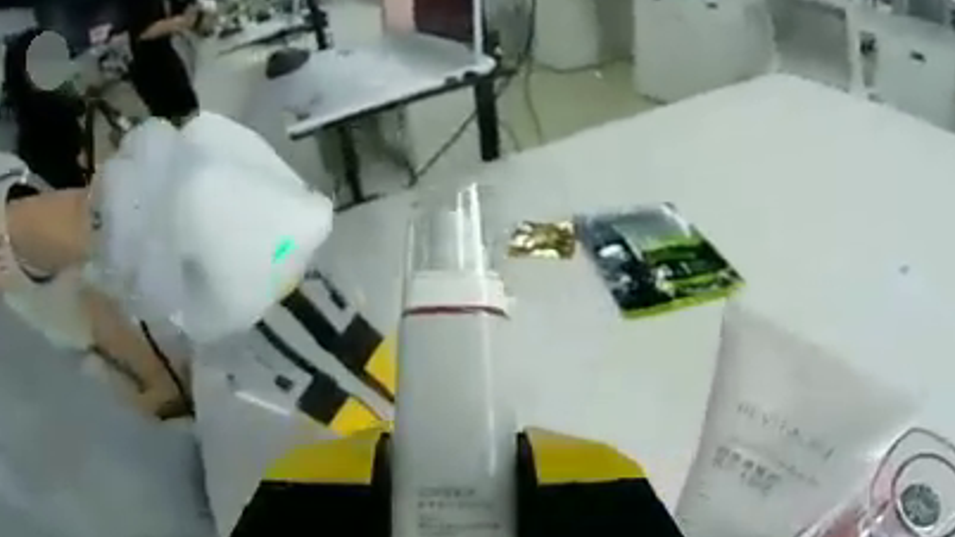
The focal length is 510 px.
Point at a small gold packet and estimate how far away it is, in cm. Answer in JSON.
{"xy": [538, 241], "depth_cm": 48.6}
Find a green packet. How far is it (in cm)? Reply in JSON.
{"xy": [659, 264], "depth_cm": 42.4}
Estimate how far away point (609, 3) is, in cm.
328.8
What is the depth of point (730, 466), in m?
0.12
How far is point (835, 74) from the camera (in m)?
1.43
